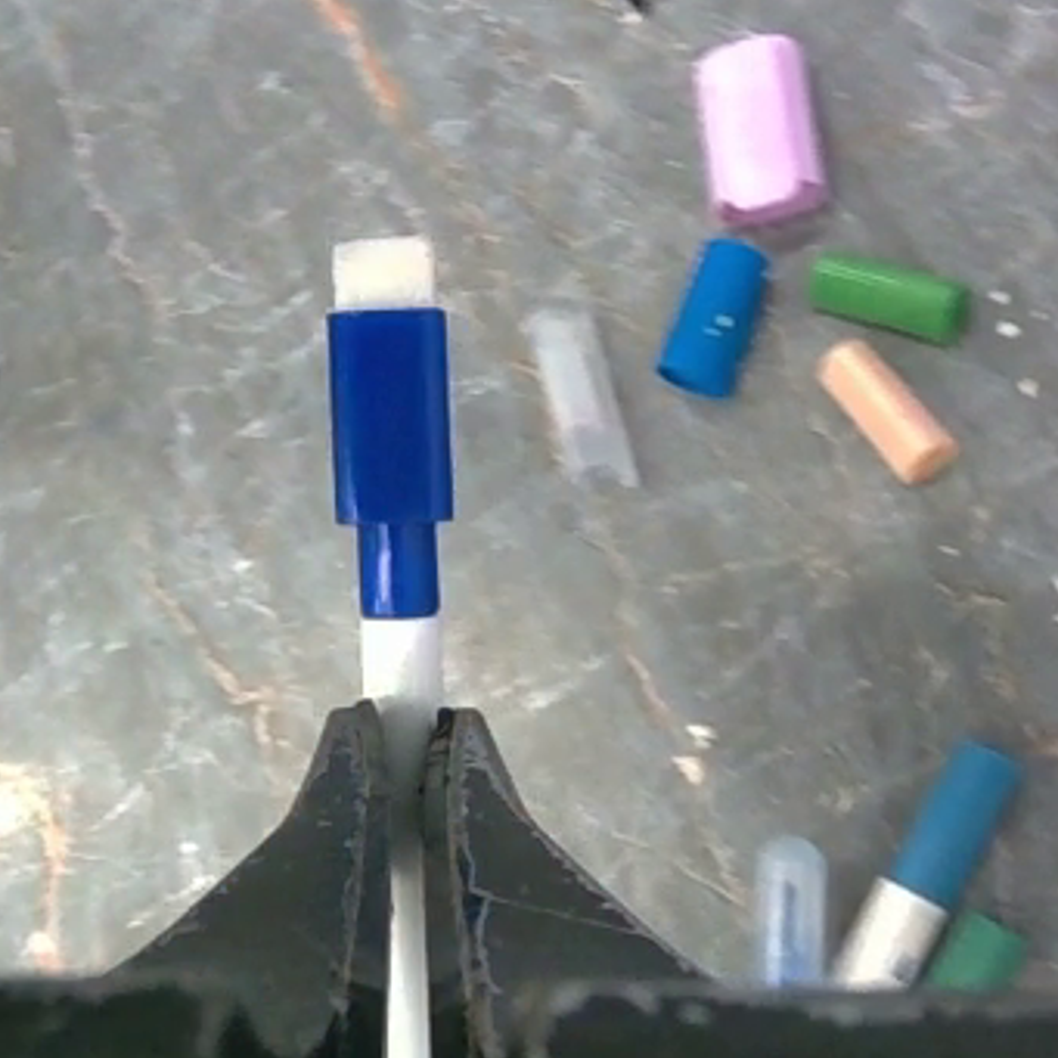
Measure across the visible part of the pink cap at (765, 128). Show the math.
True size ≈ 2.3 cm
Opposite edges: (706, 139), (813, 120)
Size in the image = sqrt((813 - 706)^2 + (139 - 120)^2) = 109 px
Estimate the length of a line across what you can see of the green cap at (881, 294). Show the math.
True size ≈ 3.2 cm
Opposite edges: (810, 275), (962, 317)
Size in the image = sqrt((962 - 810)^2 + (317 - 275)^2) = 158 px
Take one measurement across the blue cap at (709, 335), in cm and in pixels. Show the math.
True size ≈ 3.2 cm
Opposite edges: (690, 388), (744, 245)
Size in the image = sqrt((744 - 690)^2 + (388 - 245)^2) = 153 px
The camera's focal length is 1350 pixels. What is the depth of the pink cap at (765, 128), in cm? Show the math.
Distance from the camera = focal length * true size / size in the image = 1350 * 2.3 / 109 = 28.5 cm
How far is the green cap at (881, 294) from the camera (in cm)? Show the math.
Distance from the camera = focal length * true size / size in the image = 1350 * 3.2 / 158 = 27.3 cm
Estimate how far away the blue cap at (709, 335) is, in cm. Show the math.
Distance from the camera = focal length * true size / size in the image = 1350 * 3.2 / 153 = 28.2 cm
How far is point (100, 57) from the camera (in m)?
0.392
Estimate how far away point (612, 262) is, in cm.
31.1
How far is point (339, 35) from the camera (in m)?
0.359
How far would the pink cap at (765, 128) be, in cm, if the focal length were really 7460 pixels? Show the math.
Distance from the camera = focal length * true size / size in the image = 7460 * 2.3 / 109 = 157.4 cm
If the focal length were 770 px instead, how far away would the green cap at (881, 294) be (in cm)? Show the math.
Distance from the camera = focal length * true size / size in the image = 770 * 3.2 / 158 = 15.6 cm
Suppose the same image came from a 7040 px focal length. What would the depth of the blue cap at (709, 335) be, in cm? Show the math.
Distance from the camera = focal length * true size / size in the image = 7040 * 3.2 / 153 = 147.2 cm
